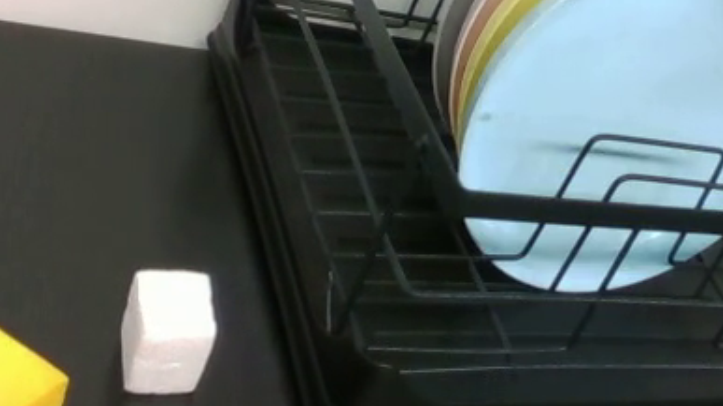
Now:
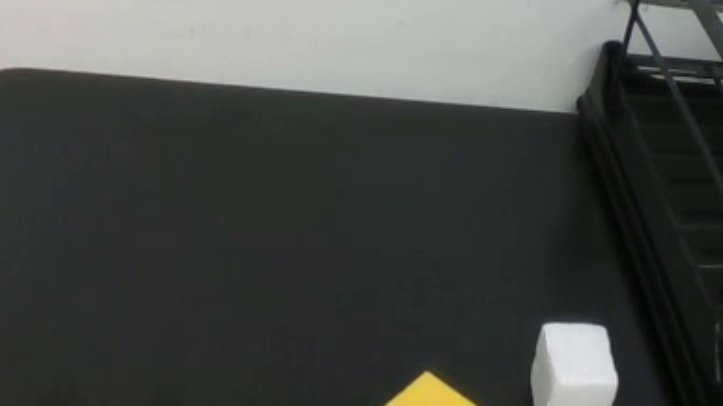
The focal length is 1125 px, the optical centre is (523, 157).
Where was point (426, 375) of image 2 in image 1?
out of view
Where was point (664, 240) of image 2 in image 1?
[285, 185]
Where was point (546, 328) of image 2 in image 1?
[140, 276]
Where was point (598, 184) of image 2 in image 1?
[224, 125]
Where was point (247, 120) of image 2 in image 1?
out of view
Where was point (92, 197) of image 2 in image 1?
out of view
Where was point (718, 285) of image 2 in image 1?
[340, 232]
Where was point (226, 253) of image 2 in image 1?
out of view
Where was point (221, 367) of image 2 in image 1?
out of view
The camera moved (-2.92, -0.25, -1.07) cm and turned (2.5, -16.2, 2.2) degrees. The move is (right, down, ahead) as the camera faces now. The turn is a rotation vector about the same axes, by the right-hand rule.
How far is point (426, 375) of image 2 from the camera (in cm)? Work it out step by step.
In image 1: out of view, so can't triangulate
Estimated depth: about 45.5 cm
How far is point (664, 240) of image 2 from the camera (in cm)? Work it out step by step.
In image 1: (285, 185)
Lens distortion: small
Corrected for the turn = (285, 185) rotated by (-2.5, 16.2, -2.2) degrees = (609, 236)
Parallax in x = 609 - 664 = -55 px
Pixels from centre = 609 - 523 = 86 px
Depth = (focal length * move right - pixels from centre * move ahead) / parallax = (1125 * (-2.92) - 86 * (-1.07)) / (-55) = (-3285 - (-92.02)) / (-55) = -3192.98 / (-55) = 58.1 cm
